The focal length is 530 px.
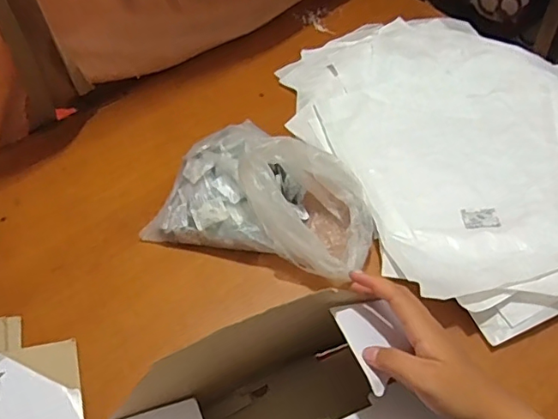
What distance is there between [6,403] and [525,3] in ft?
6.104

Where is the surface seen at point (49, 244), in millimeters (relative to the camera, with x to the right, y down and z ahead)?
(-301, 45, 681)

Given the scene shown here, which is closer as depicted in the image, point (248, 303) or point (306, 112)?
point (248, 303)

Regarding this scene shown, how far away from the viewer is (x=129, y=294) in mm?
640

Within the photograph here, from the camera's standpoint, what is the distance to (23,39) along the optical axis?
65.2 cm

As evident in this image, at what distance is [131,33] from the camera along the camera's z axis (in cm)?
79.3

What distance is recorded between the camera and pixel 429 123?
0.738m

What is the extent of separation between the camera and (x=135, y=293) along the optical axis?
64.1cm

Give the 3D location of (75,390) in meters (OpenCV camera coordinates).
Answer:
(-0.219, 0.194, 0.563)

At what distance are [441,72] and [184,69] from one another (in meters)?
0.414

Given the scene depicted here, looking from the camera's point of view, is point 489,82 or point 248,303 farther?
point 489,82

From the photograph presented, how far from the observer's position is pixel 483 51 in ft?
2.645

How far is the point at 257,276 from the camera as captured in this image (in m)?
0.636

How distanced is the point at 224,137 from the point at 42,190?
0.273 metres

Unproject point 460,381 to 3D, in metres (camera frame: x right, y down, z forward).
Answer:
(0.133, 0.126, 0.392)

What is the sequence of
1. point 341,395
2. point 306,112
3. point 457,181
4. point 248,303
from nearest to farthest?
point 341,395
point 248,303
point 457,181
point 306,112

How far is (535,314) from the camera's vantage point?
22.74 inches

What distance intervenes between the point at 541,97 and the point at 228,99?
1.497 feet

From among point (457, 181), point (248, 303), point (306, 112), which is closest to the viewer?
point (248, 303)

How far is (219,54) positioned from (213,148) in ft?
1.019

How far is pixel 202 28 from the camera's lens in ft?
2.787

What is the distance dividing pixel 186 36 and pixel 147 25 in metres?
0.068
